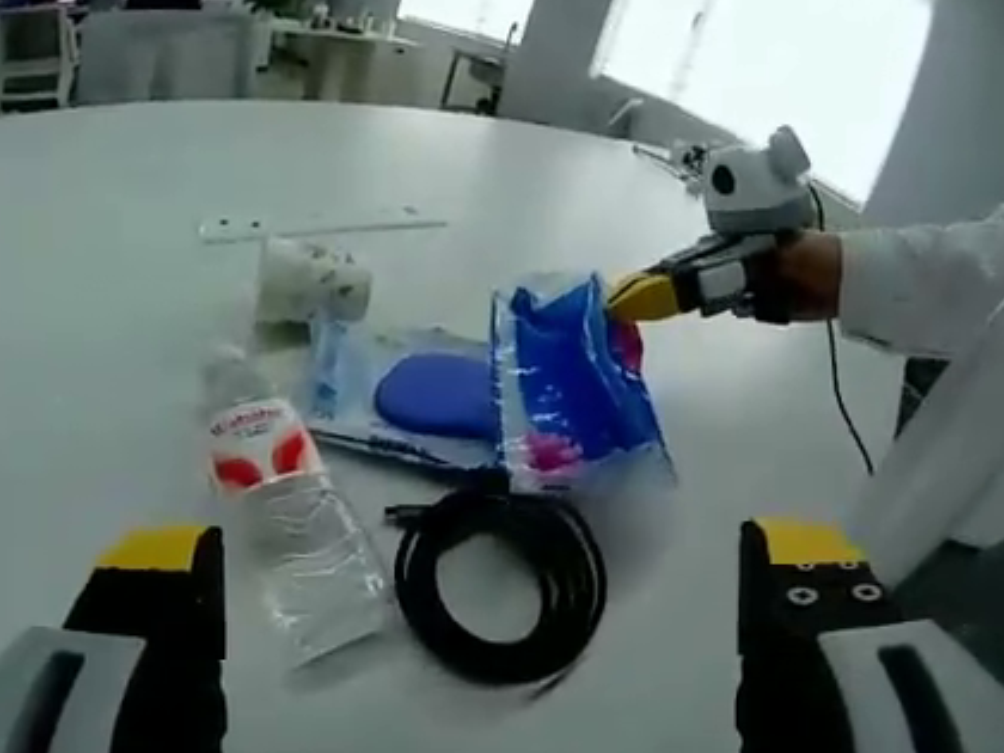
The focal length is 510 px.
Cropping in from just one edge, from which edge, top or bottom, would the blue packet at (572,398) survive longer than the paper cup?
top

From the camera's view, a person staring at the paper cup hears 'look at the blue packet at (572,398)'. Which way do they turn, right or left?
right

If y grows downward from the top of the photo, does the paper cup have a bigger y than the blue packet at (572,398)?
no

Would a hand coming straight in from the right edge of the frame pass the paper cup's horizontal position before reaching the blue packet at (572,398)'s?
no

